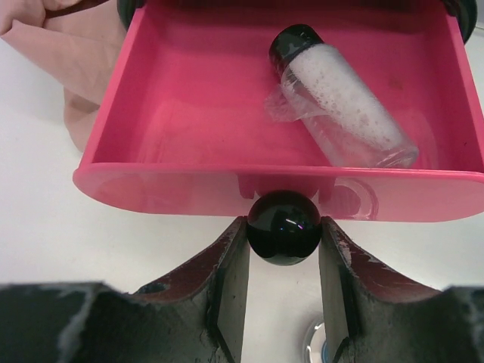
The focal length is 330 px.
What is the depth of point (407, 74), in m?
0.185
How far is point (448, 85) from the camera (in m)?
0.164
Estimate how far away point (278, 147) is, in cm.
16.8
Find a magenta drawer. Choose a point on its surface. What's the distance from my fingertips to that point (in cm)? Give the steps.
Where the fingertips would meet: at (285, 223), depth ≈ 14.9 cm
Magenta drawer: at (190, 189), depth ≈ 13.4 cm
Ahead = object depth - fingertip depth = 13.4 - 14.9 = -1.5 cm
Right of the fingertips ≈ -3.9 cm
Down from the fingertips ≈ -1.6 cm
Total distance = sqrt(ahead^2 + right^2 + down^2) = sqrt((-1.5)^2 + (-3.9)^2 + (-1.6)^2) = 4.5 cm
